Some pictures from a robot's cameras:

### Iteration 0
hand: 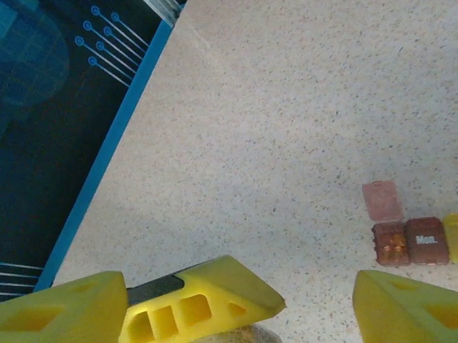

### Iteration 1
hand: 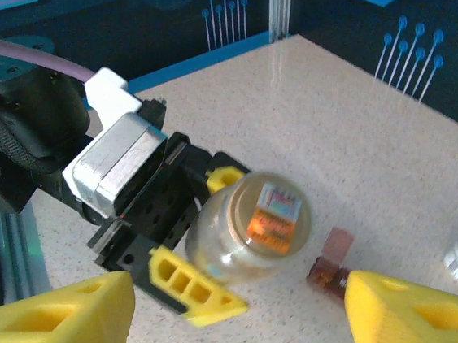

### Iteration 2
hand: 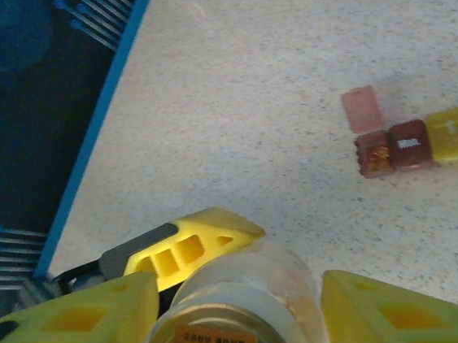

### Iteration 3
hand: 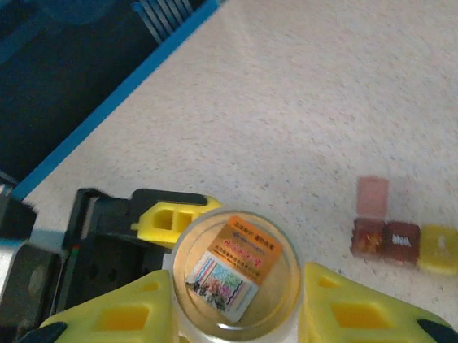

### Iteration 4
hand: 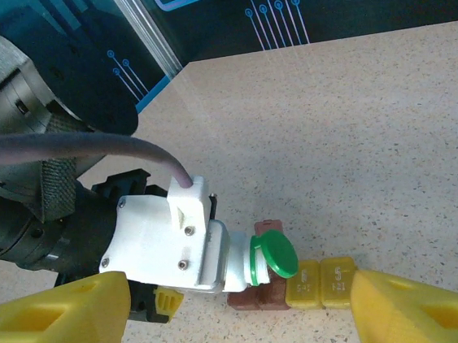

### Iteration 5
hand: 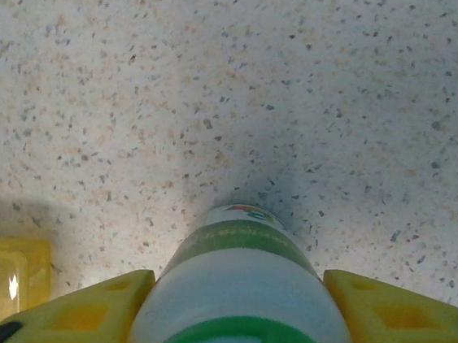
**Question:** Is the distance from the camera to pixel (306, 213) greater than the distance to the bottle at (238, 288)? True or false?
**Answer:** True

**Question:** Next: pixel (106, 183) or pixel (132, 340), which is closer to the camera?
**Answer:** Pixel (132, 340)

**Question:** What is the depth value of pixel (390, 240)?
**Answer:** 142mm

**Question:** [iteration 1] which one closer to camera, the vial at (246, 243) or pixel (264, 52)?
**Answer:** The vial at (246, 243)

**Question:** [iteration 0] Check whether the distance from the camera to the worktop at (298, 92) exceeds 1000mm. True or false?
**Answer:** False

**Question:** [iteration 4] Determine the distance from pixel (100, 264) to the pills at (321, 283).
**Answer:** 172mm

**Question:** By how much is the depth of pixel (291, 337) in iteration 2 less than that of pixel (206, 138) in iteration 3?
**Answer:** 424mm

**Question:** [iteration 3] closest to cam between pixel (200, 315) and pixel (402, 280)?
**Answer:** Pixel (200, 315)

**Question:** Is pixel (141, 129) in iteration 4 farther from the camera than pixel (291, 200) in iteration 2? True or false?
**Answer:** True

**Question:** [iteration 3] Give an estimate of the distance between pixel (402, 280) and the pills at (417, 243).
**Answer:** 38mm

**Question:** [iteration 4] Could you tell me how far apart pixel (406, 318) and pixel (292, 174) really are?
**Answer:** 335mm

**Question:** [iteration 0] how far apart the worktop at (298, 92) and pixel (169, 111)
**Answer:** 256mm

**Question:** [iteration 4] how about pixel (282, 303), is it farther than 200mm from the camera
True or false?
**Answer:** True

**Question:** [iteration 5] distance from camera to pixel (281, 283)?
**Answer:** 65mm

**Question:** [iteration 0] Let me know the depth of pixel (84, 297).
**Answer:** 74mm

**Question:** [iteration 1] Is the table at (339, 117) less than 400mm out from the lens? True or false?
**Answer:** False

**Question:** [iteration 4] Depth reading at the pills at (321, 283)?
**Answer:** 261mm

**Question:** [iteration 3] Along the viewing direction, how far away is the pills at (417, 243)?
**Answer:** 277mm

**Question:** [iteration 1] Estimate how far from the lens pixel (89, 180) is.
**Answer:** 136mm

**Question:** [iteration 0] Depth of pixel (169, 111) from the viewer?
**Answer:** 587mm

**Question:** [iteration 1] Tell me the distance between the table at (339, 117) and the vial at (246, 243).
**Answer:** 531mm

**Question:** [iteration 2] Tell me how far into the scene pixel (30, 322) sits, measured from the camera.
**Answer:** 64mm

